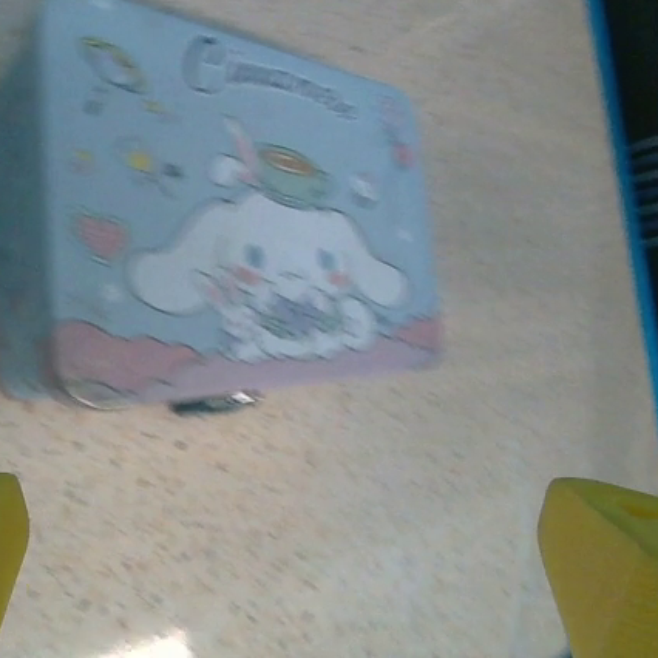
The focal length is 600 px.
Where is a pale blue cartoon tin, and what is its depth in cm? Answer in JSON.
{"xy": [213, 221], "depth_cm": 20.1}
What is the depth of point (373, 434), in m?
0.34
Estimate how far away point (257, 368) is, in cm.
20.4
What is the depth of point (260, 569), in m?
0.28
